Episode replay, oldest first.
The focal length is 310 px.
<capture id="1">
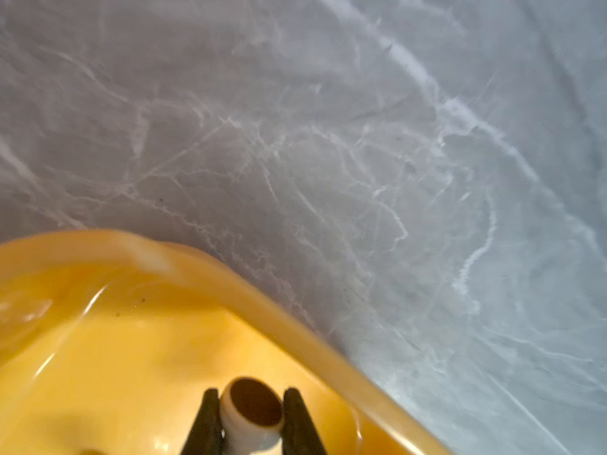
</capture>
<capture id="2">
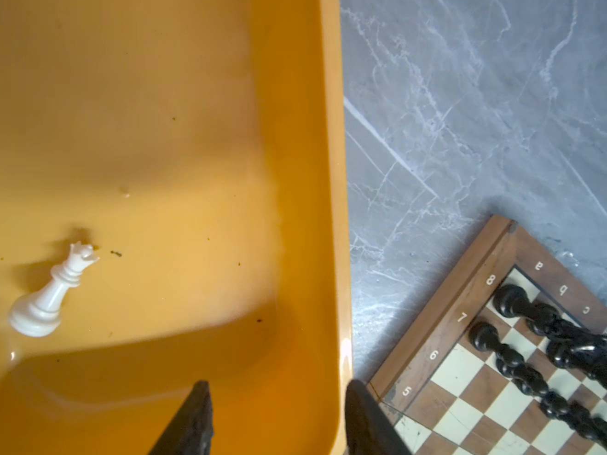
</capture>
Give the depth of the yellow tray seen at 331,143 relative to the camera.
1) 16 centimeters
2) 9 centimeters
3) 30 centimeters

2

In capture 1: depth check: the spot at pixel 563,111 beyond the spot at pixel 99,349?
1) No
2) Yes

2

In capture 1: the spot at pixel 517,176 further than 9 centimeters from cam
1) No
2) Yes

2

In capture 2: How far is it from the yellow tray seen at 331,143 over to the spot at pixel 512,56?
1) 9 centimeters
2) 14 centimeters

2

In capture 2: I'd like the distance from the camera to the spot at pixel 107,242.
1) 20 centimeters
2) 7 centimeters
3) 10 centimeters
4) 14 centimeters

4

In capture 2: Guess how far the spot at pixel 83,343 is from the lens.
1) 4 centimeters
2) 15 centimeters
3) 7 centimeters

2

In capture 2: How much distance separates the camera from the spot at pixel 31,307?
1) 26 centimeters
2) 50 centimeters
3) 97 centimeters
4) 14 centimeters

4

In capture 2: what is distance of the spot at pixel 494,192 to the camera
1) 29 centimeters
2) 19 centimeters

2

